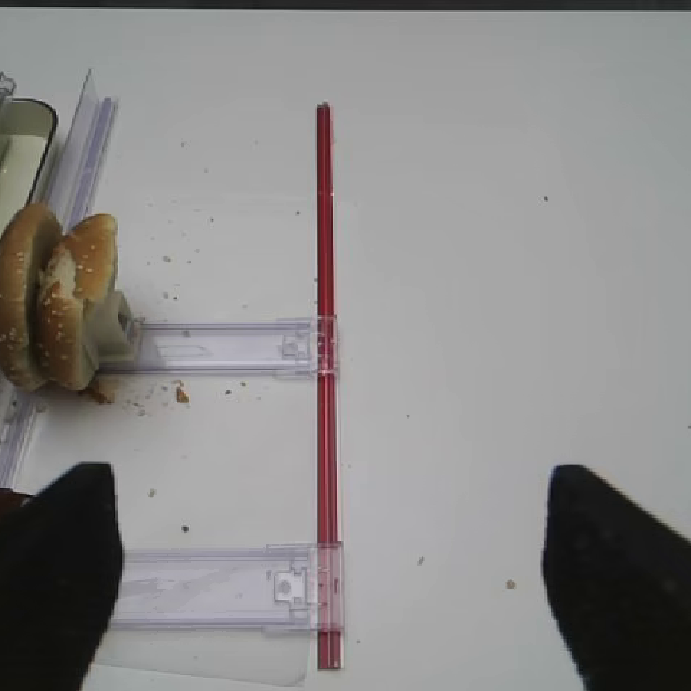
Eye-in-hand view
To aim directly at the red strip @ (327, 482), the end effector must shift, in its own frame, down.
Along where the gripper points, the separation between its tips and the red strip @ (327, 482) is 20.5 centimetres.
